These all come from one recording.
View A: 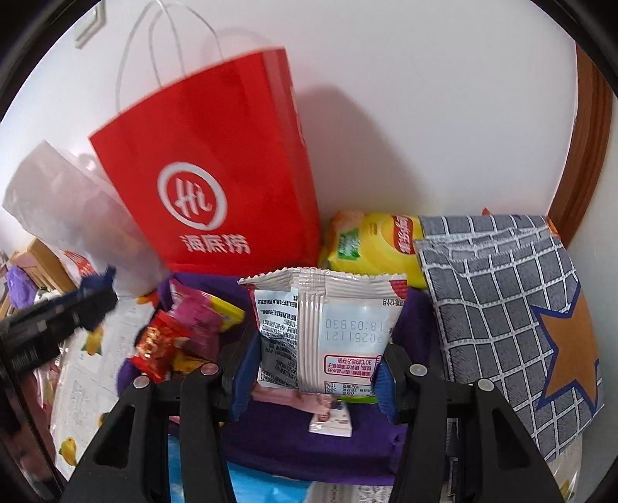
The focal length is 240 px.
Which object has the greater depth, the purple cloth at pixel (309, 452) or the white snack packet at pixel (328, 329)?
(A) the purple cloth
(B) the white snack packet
(A)
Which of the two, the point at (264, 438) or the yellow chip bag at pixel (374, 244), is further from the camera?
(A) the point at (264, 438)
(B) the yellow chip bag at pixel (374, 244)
(B)
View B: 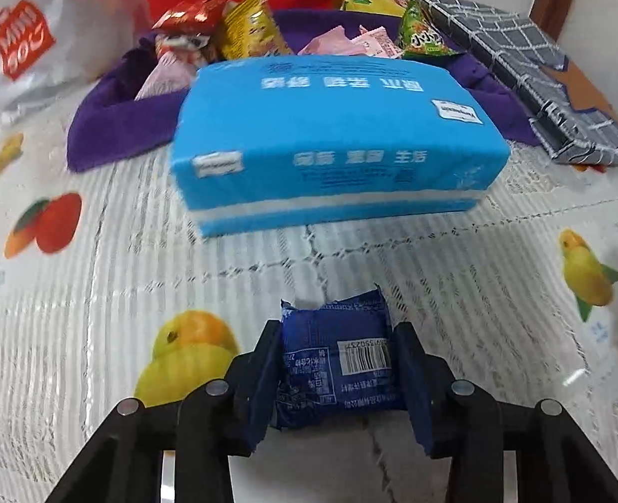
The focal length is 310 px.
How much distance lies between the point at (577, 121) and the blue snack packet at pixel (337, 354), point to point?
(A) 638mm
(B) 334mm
(B)
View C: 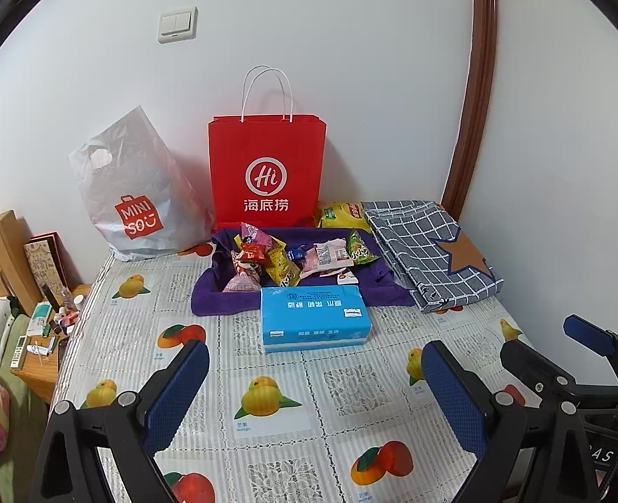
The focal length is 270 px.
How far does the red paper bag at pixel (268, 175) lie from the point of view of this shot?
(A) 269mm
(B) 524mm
(B)
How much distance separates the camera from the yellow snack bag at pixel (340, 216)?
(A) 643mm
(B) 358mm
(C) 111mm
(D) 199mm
(A)
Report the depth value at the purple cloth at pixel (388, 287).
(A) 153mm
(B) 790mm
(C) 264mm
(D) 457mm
(D)
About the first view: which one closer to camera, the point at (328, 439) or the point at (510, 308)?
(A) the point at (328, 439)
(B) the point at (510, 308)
(A)
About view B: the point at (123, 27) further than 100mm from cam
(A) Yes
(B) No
(A)
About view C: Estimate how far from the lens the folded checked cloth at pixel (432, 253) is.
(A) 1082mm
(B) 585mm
(B)
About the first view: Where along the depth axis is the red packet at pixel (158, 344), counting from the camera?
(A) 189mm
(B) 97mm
(A)
